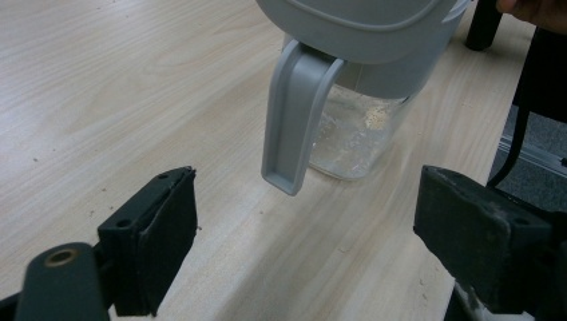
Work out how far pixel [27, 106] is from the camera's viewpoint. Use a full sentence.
Pixel [27, 106] sits 20.2 cm from the camera.

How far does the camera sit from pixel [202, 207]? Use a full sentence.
The distance from the camera to pixel [202, 207] is 16.6 cm.

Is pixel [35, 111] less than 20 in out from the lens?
Yes.

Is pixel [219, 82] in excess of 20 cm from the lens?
Yes.

